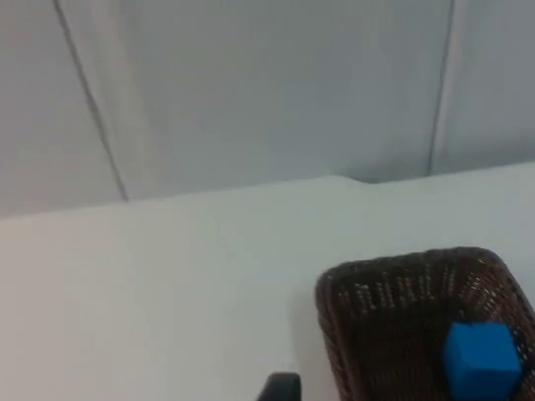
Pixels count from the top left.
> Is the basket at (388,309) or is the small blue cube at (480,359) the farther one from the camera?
The basket
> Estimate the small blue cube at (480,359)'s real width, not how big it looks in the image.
7.0 cm
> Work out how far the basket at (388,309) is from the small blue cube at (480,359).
11.8 cm
